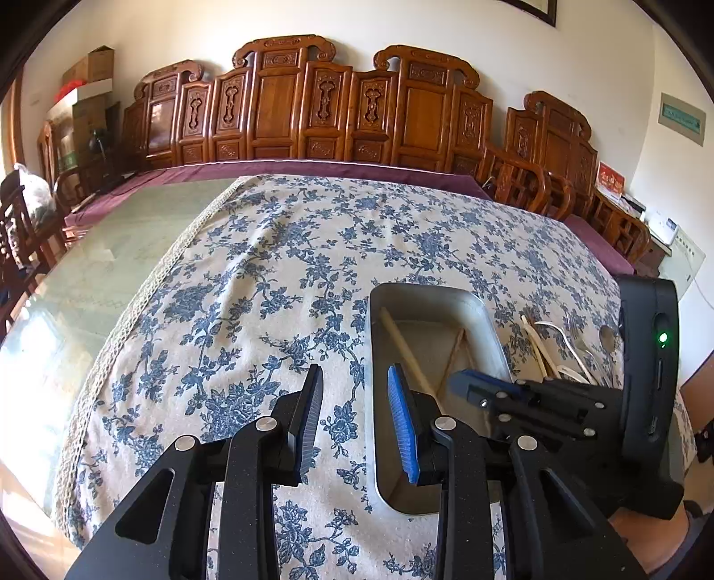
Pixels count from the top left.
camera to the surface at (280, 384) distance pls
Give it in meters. I'd say 0.236 m.
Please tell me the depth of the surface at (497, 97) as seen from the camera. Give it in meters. It's 0.972 m away.
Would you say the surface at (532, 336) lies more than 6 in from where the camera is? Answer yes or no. yes
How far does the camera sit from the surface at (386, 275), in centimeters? Its depth is about 36.7 cm.
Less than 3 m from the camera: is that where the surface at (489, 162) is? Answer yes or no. yes
